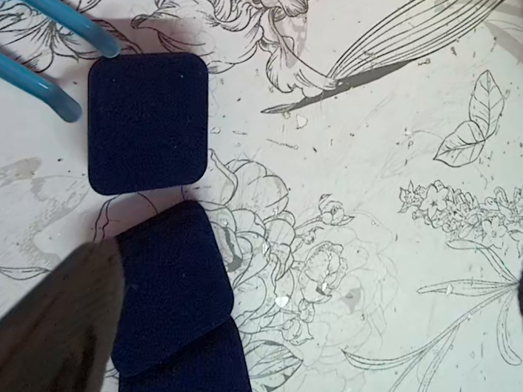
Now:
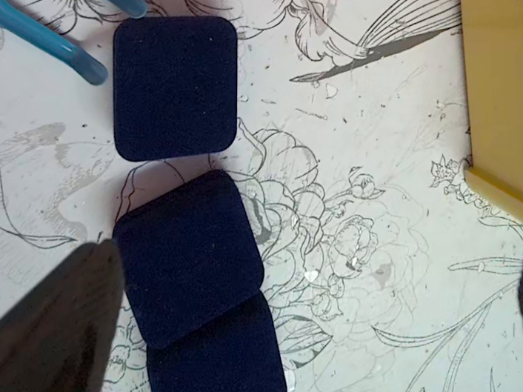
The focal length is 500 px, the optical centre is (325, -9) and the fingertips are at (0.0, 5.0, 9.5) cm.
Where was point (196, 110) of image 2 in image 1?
[169, 143]
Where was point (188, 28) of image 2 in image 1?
[161, 64]
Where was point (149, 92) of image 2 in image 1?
[122, 126]
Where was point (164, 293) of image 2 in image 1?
[136, 320]
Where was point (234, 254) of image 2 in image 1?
[206, 281]
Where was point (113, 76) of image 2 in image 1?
[88, 112]
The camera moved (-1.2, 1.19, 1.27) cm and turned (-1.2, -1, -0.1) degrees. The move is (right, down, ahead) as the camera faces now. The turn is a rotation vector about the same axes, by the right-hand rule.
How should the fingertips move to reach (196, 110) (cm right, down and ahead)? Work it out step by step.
Match in image 1: (169, 143)
Lens distortion: small, but non-square pixels can throw off triangulation
Depth ≈ 22.4 cm
Right of the camera ≈ -5.8 cm
Down from the camera ≈ 5.0 cm
From the fingertips = (right, down, depth) − fingertips = (-5.8, 5.0, 22.4) − (0.0, 5.0, 9.5) = (-5.8, 0.0, 12.9) cm
Between the fingers? no
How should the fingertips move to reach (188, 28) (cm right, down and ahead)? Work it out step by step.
Match in image 1: (161, 64)
Lens distortion: small, but non-square pixels can throw off triangulation
Depth ≈ 22.6 cm
Right of the camera = (x − centre x) × depth ÷ focal length = (188 − 325) × 22.6 ÷ 500 = -6.2 cm
Down from the camera = (y − centre y) × depth ÷ focal length = (28 − (-9)) × 22.6 ÷ 500 = 1.7 cm
From the fingertips = (right, down, depth) − fingertips = (-6.2, 1.7, 22.6) − (0.0, 5.0, 9.5) = (-6.2, -3.3, 13.1) cm
Between the fingers? no
